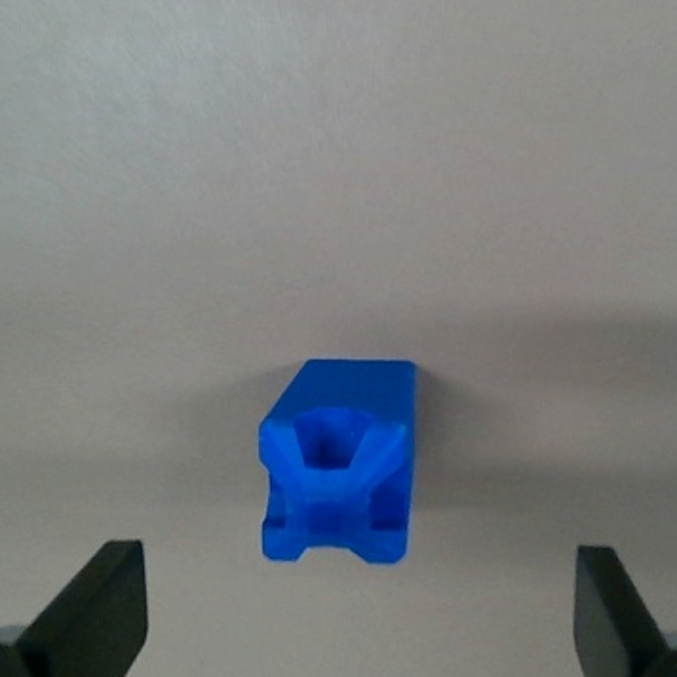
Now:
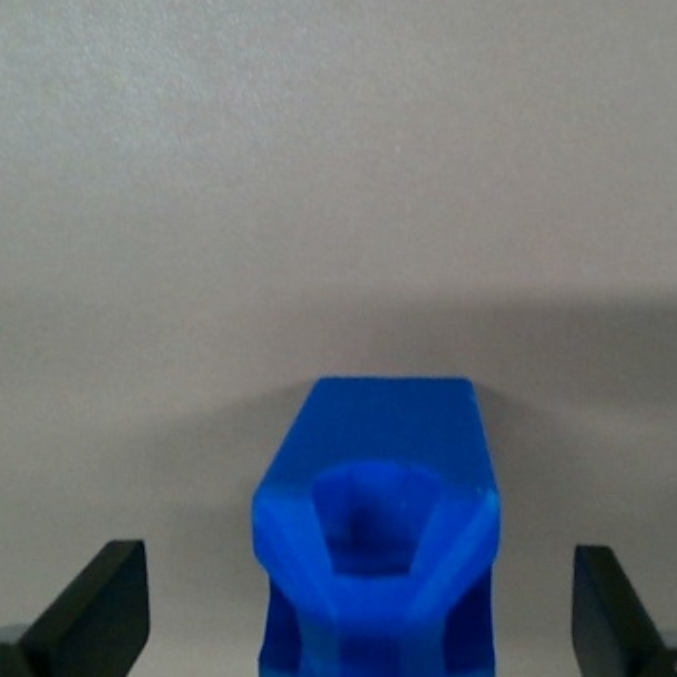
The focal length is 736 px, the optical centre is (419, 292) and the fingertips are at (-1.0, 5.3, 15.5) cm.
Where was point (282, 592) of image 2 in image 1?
[275, 479]
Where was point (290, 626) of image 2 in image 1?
[279, 499]
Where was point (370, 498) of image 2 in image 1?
[331, 430]
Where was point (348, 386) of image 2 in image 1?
[329, 365]
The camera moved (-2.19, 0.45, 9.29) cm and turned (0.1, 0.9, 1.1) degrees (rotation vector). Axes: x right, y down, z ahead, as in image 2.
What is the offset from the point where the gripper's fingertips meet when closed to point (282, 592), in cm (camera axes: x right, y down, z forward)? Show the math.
Match in image 1: (275, 479)
Lens distortion: small
With the camera's turn undone = (275, 479) rotated by (-0.1, -0.9, -1.1) degrees = (267, 484)
Parallax in y = 484 - 592 = -108 px
Pixels from centre = 484 - 292 = 192 px
Depth = (focal length * move down - pixels from centre * move ahead) / parallax = (736 * 0.45 - 192 * 9.29) / (-108) = (331.2 - 1783.68) / (-108) = -1452.48 / (-108) = 13.4 cm
Right of the camera = (x - centre x) * depth / focal length = (282 - 419) * 13.4 / 736 = -2.5 cm
Down from the camera = (y - centre y) * depth / focal length = (592 - 292) * 13.4 / 736 = 5.5 cm
Offset = (right, down, depth) - fingertips = (-2.5, 5.5, 13.4) - (-1.0, 5.3, 15.5) = (-1.5, 0.2, -2.1) cm
If I closed now, would that point be between the fingertips? yes
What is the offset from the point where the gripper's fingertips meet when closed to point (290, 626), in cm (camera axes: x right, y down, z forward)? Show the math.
Match in image 1: (279, 499)
Lens distortion: small
With the camera's turn undone = (279, 499) rotated by (-0.1, -0.9, -1.1) degrees = (271, 504)
Parallax in y = 504 - 626 = -122 px
Pixels from centre = 504 - 292 = 212 px
Depth = (focal length * move down - pixels from centre * move ahead) / parallax = (736 * 0.45 - 212 * 9.29) / (-122) = (331.2 - 1969.48) / (-122) = -1638.28 / (-122) = 13.4 cm
Right of the camera = (x - centre x) * depth / focal length = (290 - 419) * 13.4 / 736 = -2.3 cm
Down from the camera = (y - centre y) * depth / focal length = (626 - 292) * 13.4 / 736 = 6.1 cm
Offset = (right, down, depth) - fingertips = (-2.3, 6.1, 13.4) - (-1.0, 5.3, 15.5) = (-1.3, 0.8, -2.1) cm
If I closed now, would that point be between the fingertips? yes
